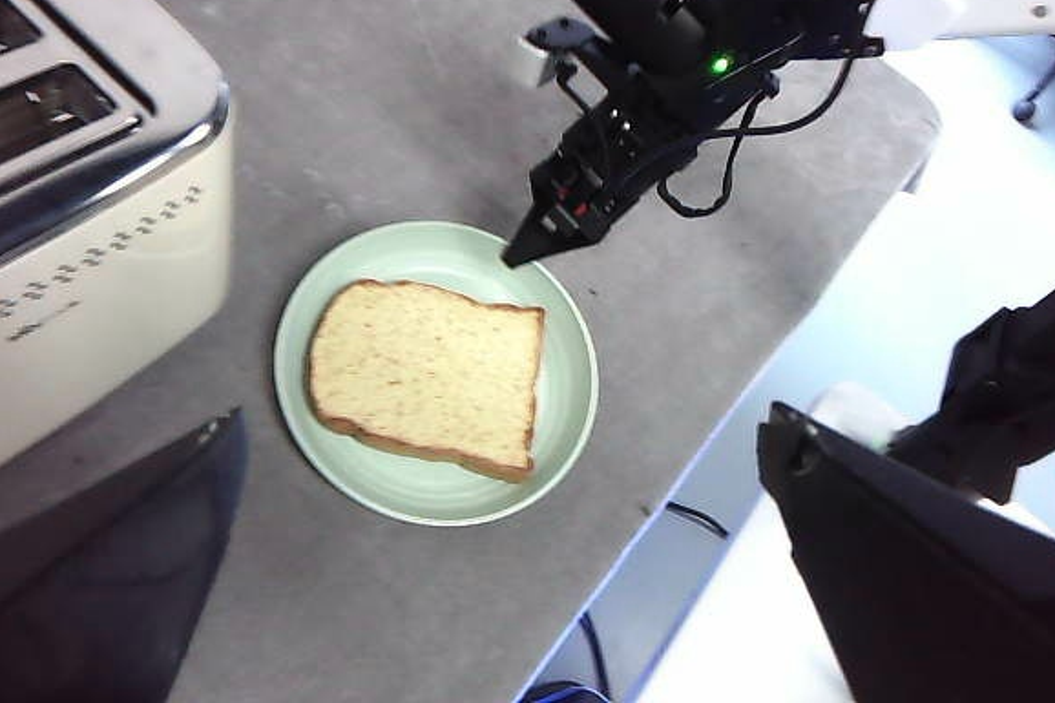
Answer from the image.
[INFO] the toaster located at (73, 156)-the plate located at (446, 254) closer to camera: The toaster
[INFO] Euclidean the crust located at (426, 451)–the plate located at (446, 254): 0.156 meters
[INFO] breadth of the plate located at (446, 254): 0.211 meters
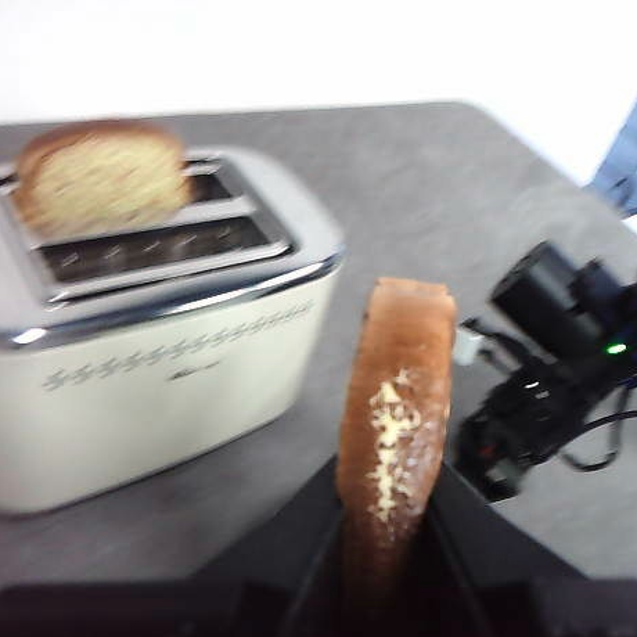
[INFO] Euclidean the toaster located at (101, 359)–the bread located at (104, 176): 0.111 meters
